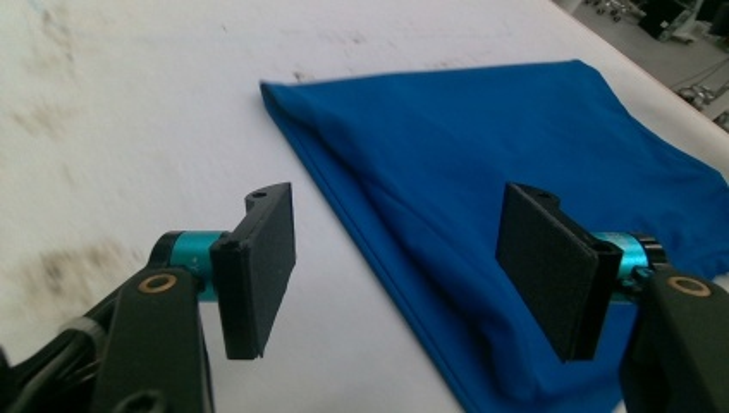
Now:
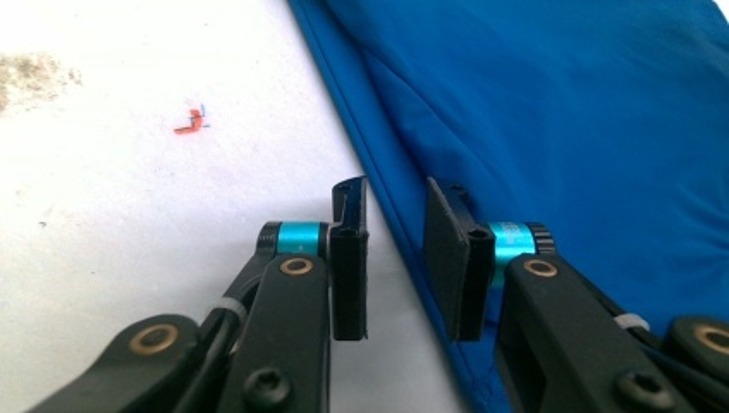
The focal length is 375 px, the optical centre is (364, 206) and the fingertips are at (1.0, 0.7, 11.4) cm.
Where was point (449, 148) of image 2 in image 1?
[448, 260]
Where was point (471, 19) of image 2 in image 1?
[430, 125]
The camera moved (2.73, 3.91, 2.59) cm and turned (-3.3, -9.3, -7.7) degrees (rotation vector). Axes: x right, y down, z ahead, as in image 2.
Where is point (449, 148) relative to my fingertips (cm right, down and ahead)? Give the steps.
Same point in image 1: (448, 260)
Lens distortion: small
Without the rotation = (448, 260) rotated by (3.3, 9.3, 7.7) degrees = (507, 256)
Parallax in y = 256 − 148 = 108 px
Pixels from centre = 256 − 206 = 50 px
Depth = (focal length × move down − pixels from centre × move ahead) / parallax = (375 × 3.91 − 50 × 2.59) / 108 = (1466.25 − 129.5) / 108 = 1336.75 / 108 = 12.4 cm
Right of the camera = (x − centre x) × depth / focal length = (449 − 364) × 12.4 / 375 = 2.8 cm
Down from the camera = (y − centre y) × depth / focal length = (148 − 206) × 12.4 / 375 = -1.9 cm
Offset = (right, down, depth) − fingertips = (2.8, -1.9, 12.4) − (1.0, 0.7, 11.4) = (1.8, -2.6, 1.0) cm
Between the fingers? no
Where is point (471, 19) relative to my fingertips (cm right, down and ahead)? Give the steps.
Same point in image 1: (430, 125)
Lens distortion: small
Without the rotation = (430, 125) rotated by (3.3, 9.3, 7.7) degrees = (509, 112)
Parallax in y = 112 − 19 = 93 px
Pixels from centre = 112 − 206 = -94 px
Depth = (focal length × move down − pixels from centre × move ahead) / parallax = (375 × 3.91 − (-94) × 2.59) / 93 = (1466.25 − (-243.46)) / 93 = 1709.71 / 93 = 18.4 cm
Right of the camera = (x − centre x) × depth / focal length = (471 − 364) × 18.4 / 375 = 5.3 cm
Down from the camera = (y − centre y) × depth / focal length = (19 − 206) × 18.4 / 375 = -9.2 cm
Offset = (right, down, depth) − fingertips = (5.3, -9.2, 18.4) − (1.0, 0.7, 11.4) = (4.3, -9.9, 7.0) cm
Between the fingers? no
